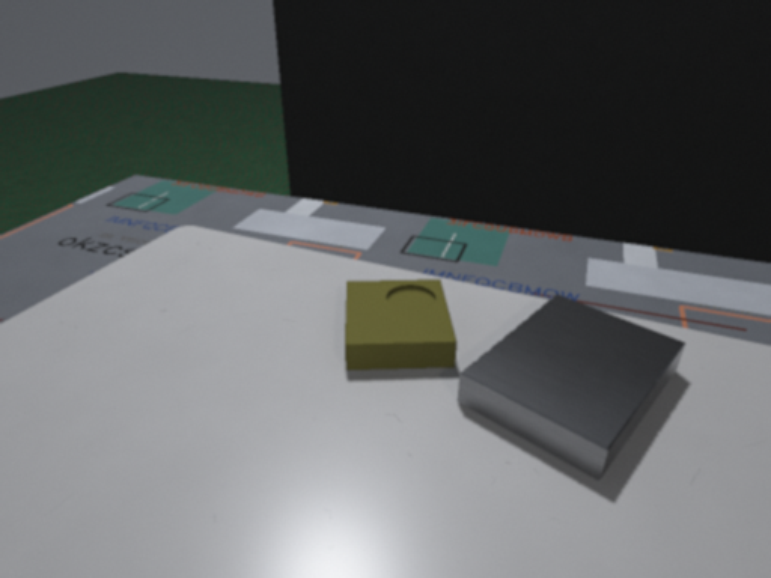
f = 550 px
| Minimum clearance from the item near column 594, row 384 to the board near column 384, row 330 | 1.7 cm |
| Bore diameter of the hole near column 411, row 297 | 3.0 cm |
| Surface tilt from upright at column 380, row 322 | 90° |
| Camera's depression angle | 31° |
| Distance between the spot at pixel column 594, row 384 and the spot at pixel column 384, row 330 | 10.9 cm |
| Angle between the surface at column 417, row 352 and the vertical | 0° |
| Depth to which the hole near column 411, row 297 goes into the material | 0.3 cm |
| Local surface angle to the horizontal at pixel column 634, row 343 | 0° |
